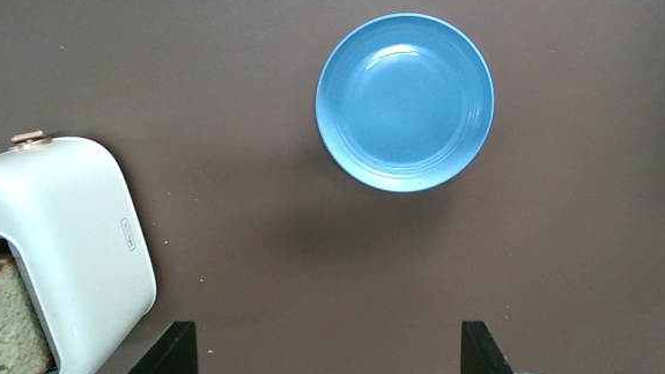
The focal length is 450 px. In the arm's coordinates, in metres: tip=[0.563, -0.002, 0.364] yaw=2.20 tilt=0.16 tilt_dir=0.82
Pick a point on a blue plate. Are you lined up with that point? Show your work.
Blue plate: pixel (405, 93)
Spot straight below the gripper: (339, 137)
Error right in the picture ≈ 0.076 m
Error up in the picture ≈ 0.047 m
Picture right, in the arm's axes = (cos(yaw), sin(yaw)) = (cos(2.20), sin(2.20)) = (-0.589, 0.808)
Picture up, in the arm's axes = (-sin(yaw), cos(yaw)) = (-0.808, -0.589)
Move = error right × picture right + error up × picture up = 0.076 × (-0.589, 0.808) + 0.047 × (-0.808, -0.589) = (-0.083, 0.034) m
Target = tip + move = (0.563, -0.002) + (-0.083, 0.034) = (0.480, 0.032) m
Length of the move = √((-0.083)² + 0.034²) = 0.090 m
Lined up (within 0.02 m)? 0.090 ≥ 0.02, so no
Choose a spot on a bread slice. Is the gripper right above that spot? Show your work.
Bread slice: pixel (16, 347)
Spot straight below the gripper: (339, 137)
Error right in the picture ≈ -0.271 m
Error up in the picture ≈ -0.136 m
Picture right, in the arm's axes = (cos(yaw), sin(yaw)) = (cos(2.20), sin(2.20)) = (-0.589, 0.808)
Picture up, in the arm's axes = (-sin(yaw), cos(yaw)) = (-0.808, -0.589)
Move = error right × picture right + error up × picture up = -0.271 × (-0.589, 0.808) + (-0.136) × (-0.808, -0.589) = (0.270, -0.139) m
Target = tip + move = (0.563, -0.002) + (0.270, -0.139) = (0.833, -0.141) m
Length of the move = √(0.270² + (-0.139)²) = 0.304 m
Lined up (within 0.02 m)? 0.304 ≥ 0.02, so no
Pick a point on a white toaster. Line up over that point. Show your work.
White toaster: pixel (58, 200)
Spot straight below the gripper: (339, 137)
Error right in the picture ≈ -0.253 m
Error up in the picture ≈ -0.028 m
Picture right, in the arm's axes = (cos(yaw), sin(yaw)) = (cos(2.20), sin(2.20)) = (-0.589, 0.808)
Picture up, in the arm's axes = (-sin(yaw), cos(yaw)) = (-0.808, -0.589)
Move = error right × picture right + error up × picture up = -0.253 × (-0.589, 0.808) + (-0.028) × (-0.808, -0.589) = (0.172, -0.188) m
Target = tip + move = (0.563, -0.002) + (0.172, -0.188) = (0.735, -0.190) m
Length of the move = √(0.172² + (-0.188)²) = 0.255 m
Lined up to begin with (within 0.02 m)? 0.255 ≥ 0.02, so no
